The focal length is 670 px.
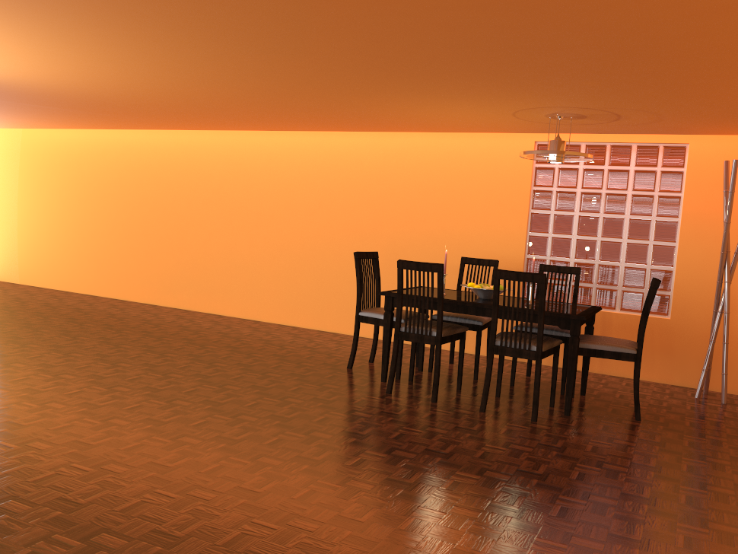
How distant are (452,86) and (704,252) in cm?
246

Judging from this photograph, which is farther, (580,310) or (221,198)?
(221,198)

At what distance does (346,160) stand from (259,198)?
38.4 inches

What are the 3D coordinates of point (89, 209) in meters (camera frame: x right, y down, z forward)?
(-3.01, -0.73, 7.30)

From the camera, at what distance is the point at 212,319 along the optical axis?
6.25 metres

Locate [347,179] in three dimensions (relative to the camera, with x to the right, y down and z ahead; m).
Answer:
(-0.19, -0.86, 5.91)

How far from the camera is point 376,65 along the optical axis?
3.07 meters

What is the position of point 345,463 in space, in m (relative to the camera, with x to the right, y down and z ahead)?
(-0.10, 0.77, 2.80)

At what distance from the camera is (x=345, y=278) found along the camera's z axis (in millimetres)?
5957

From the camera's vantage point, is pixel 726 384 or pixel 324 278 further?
pixel 324 278

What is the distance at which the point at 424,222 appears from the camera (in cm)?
561

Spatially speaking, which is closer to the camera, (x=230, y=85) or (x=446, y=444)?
(x=446, y=444)

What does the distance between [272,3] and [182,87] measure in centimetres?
190

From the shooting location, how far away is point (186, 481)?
2507 mm

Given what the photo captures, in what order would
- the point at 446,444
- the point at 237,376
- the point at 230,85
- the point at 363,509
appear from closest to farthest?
the point at 363,509, the point at 446,444, the point at 230,85, the point at 237,376

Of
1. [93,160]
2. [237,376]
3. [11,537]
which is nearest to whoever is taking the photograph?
[11,537]

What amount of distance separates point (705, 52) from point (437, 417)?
2109mm

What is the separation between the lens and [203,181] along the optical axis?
660 centimetres

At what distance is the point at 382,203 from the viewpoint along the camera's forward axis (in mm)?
5770

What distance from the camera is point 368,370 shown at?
458cm

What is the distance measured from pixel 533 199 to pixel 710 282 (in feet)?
4.55

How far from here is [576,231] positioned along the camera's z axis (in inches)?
200

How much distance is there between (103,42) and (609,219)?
3613 mm
